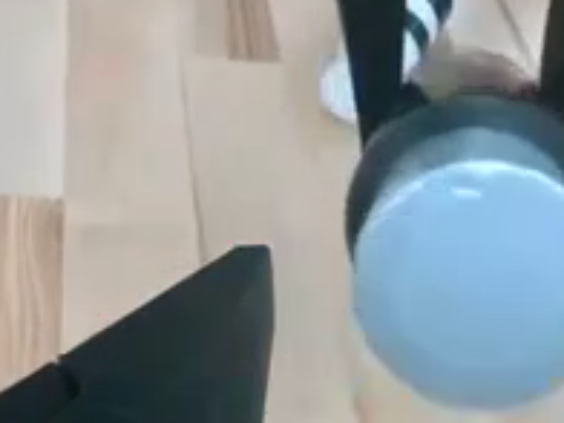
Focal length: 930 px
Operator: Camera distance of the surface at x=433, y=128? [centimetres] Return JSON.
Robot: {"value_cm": 11.5}
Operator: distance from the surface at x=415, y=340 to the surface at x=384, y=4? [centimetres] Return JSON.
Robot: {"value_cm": 7.7}
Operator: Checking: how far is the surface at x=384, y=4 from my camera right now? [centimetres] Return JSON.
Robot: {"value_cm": 15.6}
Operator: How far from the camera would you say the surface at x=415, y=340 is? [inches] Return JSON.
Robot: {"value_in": 3.8}
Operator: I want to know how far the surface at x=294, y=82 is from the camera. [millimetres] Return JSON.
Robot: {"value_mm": 395}
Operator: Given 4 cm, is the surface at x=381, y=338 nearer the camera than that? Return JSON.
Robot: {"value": false}
